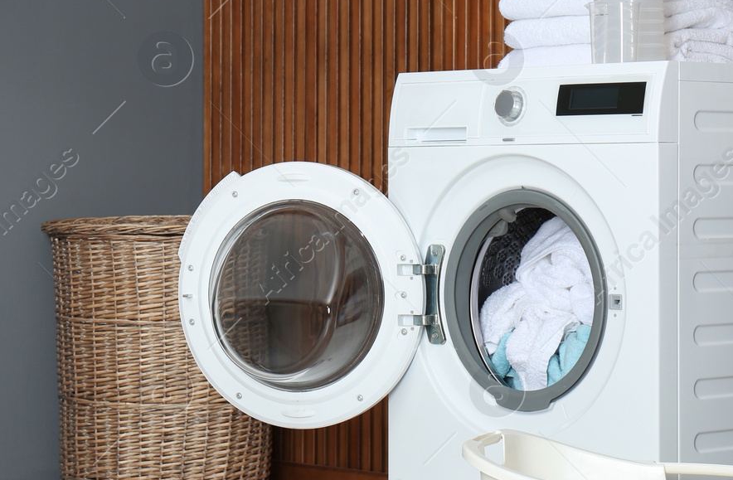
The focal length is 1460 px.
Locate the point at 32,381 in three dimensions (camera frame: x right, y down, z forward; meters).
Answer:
(-0.87, 0.37, 3.78)

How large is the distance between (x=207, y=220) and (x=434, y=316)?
0.49 meters

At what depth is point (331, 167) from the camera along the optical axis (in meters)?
2.79

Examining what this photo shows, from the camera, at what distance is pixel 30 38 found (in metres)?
3.77

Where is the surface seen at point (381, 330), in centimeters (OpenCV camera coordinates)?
(3, 17, 282)

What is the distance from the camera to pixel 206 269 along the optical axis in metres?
2.90

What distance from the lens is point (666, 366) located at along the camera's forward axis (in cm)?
249

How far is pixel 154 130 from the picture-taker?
13.3 feet

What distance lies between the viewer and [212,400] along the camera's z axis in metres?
3.56

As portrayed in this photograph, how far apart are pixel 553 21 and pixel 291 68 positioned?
3.93 feet

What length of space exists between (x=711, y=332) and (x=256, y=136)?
177 centimetres

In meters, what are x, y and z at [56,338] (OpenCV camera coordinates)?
(-0.80, 0.26, 3.76)

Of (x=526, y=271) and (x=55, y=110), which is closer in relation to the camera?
(x=526, y=271)

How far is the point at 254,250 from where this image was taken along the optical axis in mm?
2974

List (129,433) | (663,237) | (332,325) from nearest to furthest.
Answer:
(663,237) → (332,325) → (129,433)

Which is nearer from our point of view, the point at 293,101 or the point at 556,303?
the point at 556,303

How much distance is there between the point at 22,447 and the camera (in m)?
3.75

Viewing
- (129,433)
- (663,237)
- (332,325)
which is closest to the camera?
(663,237)

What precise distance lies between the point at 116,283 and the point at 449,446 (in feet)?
3.58

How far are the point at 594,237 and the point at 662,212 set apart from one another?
0.14 metres

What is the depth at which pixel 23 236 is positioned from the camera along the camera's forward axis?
377cm

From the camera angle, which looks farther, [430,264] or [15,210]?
[15,210]

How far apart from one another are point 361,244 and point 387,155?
1.78ft
